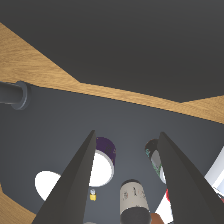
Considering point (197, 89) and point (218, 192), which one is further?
point (197, 89)

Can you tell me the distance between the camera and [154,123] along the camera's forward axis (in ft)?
0.936

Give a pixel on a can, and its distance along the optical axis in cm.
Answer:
[103, 162], 18.2 cm

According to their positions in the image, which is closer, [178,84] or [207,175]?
[207,175]

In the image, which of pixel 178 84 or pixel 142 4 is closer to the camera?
pixel 142 4

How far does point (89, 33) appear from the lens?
0.340 meters

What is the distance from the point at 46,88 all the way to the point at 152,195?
433 millimetres

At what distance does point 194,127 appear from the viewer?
0.909 feet

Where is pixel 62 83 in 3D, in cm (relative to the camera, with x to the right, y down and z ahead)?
(-56.8, -32.6, 127.5)

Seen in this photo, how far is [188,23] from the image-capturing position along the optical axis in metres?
0.191

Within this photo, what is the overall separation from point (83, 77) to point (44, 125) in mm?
758

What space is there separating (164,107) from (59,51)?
1.087 metres

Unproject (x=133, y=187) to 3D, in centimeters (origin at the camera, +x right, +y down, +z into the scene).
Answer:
(4.9, 17.9, 24.9)

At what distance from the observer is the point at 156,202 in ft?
0.921

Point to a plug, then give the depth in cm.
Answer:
(93, 194), 28.1 cm

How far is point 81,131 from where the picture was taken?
297 mm

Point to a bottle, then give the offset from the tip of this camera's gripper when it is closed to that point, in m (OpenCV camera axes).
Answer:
(133, 203), offset (0.026, 0.154, 0.078)

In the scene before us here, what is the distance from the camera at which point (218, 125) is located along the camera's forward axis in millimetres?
271

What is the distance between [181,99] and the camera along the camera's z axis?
3.359ft

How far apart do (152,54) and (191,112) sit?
109.0 cm
